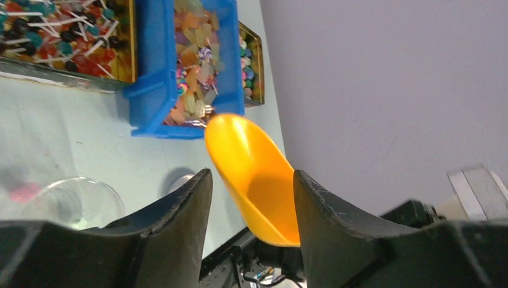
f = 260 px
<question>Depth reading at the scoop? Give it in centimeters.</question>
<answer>around 19.5 cm</answer>
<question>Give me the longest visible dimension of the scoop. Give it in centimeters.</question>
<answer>around 10.4 cm</answer>
